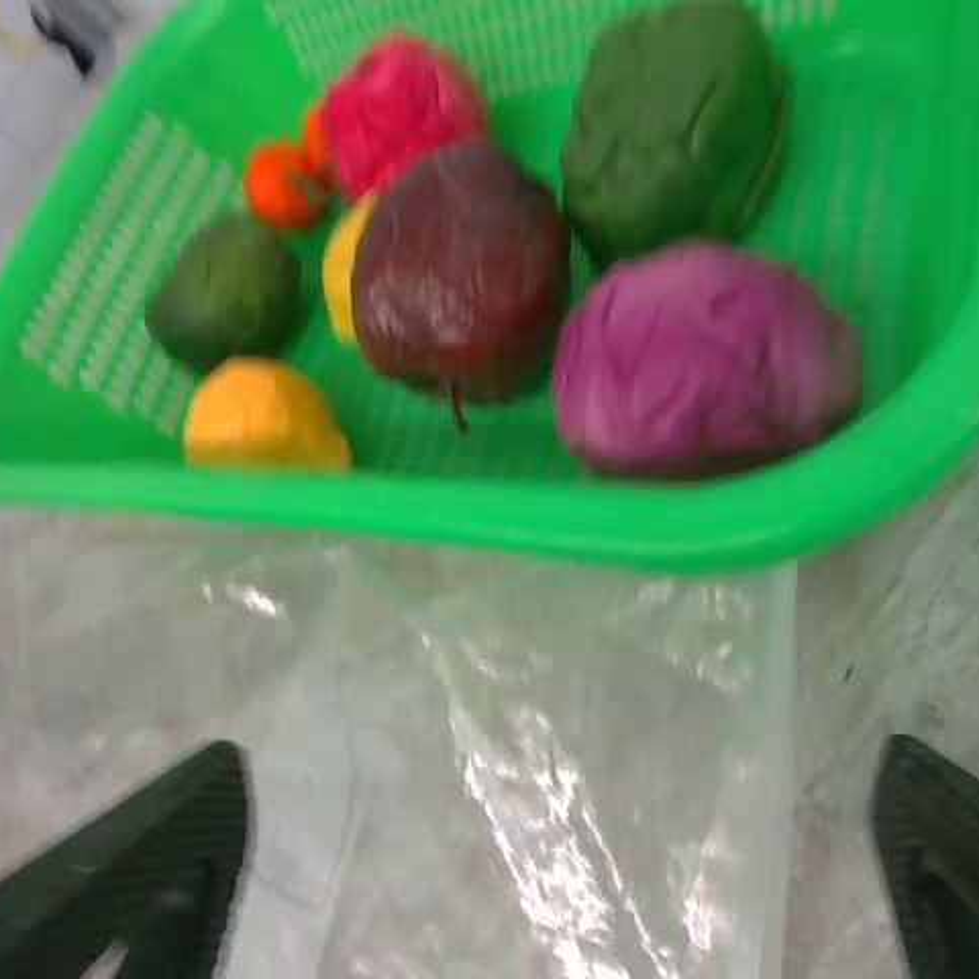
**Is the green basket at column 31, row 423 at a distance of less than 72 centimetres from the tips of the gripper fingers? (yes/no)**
Yes.

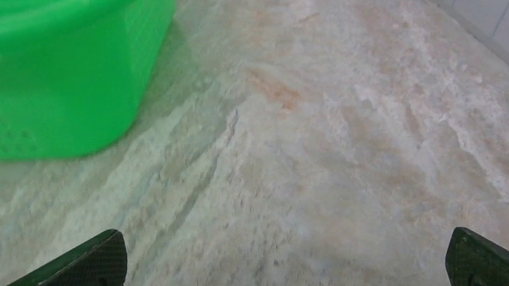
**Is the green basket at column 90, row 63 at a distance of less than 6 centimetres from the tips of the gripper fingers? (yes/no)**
No.

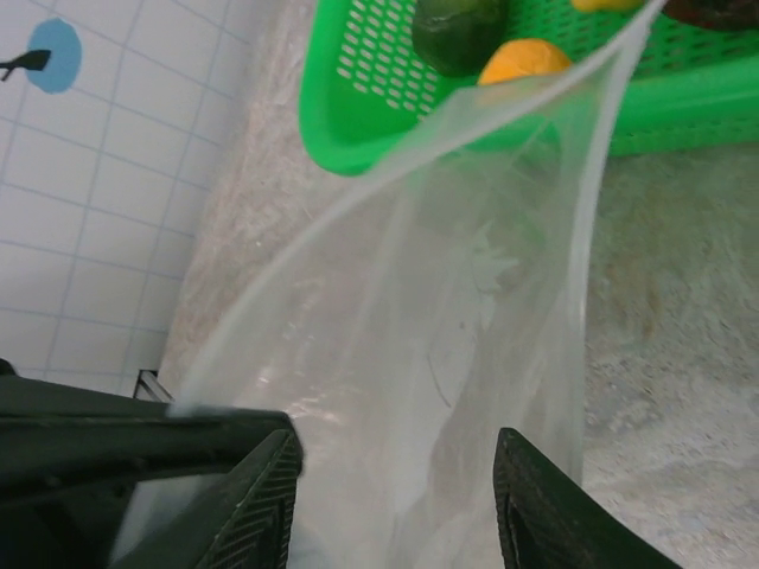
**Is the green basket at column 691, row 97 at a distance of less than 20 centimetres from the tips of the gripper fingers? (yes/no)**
Yes.

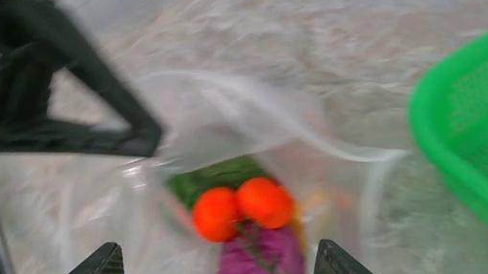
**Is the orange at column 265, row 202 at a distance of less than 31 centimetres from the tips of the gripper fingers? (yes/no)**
Yes.

